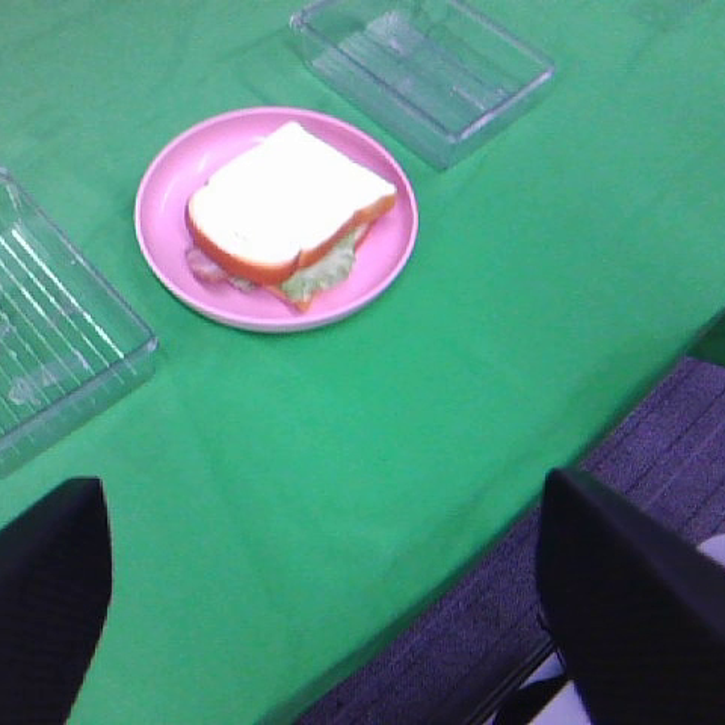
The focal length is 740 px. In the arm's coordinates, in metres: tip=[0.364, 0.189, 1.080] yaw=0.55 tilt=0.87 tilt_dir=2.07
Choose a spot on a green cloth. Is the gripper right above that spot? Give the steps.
Green cloth: pixel (305, 482)
Going straight down, the gripper lands at: (273, 682)
Error right in the image ~ 0.017 m
Error up in the image ~ 0.115 m
Image right, in the arm's axes = (cos(yaw), sin(yaw)) = (cos(0.55), sin(0.55)) = (0.853, 0.523)
Image up, in the arm's axes = (-sin(yaw), cos(yaw)) = (-0.523, 0.853)
Move = error right * image right + error up * image up = 0.017 * (0.853, 0.523) + 0.115 * (-0.523, 0.853) = (-0.046, 0.107) m
New position = tip + move = (0.364, 0.189) + (-0.046, 0.107) = (0.318, 0.296) m
Length of the move = sqrt((-0.046)**2 + 0.107**2) = 0.116 m
Lined up (within 0.02 m)? 0.116 >= 0.02, so no
